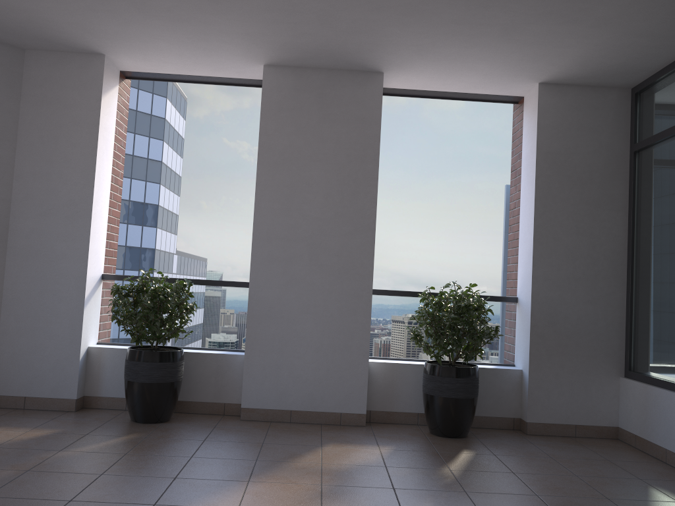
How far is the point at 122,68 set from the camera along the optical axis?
509 cm

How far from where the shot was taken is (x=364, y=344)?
4.71 metres

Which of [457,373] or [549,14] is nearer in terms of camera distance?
[549,14]

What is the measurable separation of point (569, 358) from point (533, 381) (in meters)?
0.35

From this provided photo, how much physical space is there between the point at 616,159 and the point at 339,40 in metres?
2.51

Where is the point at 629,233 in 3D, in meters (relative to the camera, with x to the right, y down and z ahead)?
(2.40, -0.16, 4.80)

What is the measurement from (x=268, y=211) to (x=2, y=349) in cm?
237

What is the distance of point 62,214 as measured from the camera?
472 cm

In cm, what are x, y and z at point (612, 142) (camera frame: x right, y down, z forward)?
(230, -92, 488)

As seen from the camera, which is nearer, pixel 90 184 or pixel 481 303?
pixel 481 303

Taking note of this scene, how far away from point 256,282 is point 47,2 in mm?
2454

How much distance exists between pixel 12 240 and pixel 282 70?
2.57 metres

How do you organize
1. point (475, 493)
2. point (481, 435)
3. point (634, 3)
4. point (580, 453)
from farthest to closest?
point (481, 435) > point (580, 453) > point (634, 3) > point (475, 493)

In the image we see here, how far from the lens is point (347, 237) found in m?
4.77

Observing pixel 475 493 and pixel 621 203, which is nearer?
pixel 475 493

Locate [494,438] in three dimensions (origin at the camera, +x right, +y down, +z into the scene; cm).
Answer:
(121, 143, 452)

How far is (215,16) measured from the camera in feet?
13.1

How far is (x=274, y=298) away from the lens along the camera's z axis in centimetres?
472

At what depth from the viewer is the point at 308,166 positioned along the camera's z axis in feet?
15.7

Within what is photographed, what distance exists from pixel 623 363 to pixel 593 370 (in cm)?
26

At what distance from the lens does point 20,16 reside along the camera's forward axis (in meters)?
4.17

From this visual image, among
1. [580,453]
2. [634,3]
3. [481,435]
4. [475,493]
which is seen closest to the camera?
[475,493]

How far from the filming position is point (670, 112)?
14.3ft
